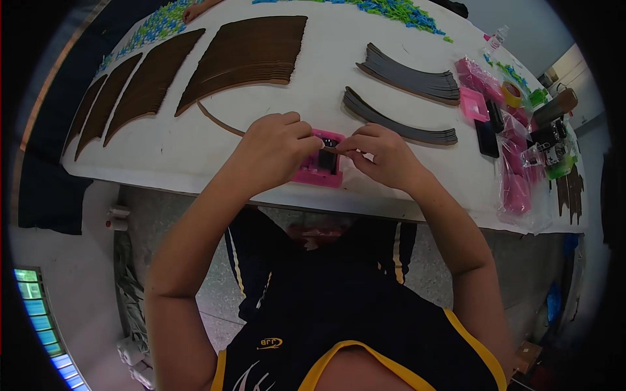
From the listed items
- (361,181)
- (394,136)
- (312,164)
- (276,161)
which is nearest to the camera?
(276,161)

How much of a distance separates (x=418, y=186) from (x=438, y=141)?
20.0 centimetres

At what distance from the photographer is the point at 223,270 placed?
3.347 ft

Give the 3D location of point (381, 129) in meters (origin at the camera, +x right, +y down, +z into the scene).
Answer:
(0.112, -0.109, 0.295)

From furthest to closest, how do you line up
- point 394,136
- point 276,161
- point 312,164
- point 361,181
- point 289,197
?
1. point 289,197
2. point 361,181
3. point 312,164
4. point 394,136
5. point 276,161

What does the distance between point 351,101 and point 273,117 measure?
0.223 meters

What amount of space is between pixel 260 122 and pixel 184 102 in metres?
0.320

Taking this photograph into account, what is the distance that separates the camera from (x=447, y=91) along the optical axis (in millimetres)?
400

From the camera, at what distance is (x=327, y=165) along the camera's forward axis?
341 millimetres

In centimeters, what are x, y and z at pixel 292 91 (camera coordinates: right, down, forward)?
(-4.3, -24.0, 40.5)

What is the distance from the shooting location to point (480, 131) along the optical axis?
14.93 inches

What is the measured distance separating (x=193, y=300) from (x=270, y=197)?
0.872 ft

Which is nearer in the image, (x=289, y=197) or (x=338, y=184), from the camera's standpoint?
(x=338, y=184)

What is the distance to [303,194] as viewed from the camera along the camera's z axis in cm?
41.5

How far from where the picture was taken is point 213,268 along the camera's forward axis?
3.365ft

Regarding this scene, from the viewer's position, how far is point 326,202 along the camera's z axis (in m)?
0.432

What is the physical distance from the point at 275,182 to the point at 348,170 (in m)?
0.171

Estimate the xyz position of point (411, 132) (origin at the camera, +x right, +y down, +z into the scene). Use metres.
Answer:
(0.222, -0.146, 0.390)

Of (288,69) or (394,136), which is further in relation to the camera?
(288,69)

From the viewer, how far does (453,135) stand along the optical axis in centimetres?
38.2

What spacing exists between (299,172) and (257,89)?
0.775 ft

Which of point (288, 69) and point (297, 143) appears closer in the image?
point (297, 143)

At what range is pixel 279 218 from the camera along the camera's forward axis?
1.068m
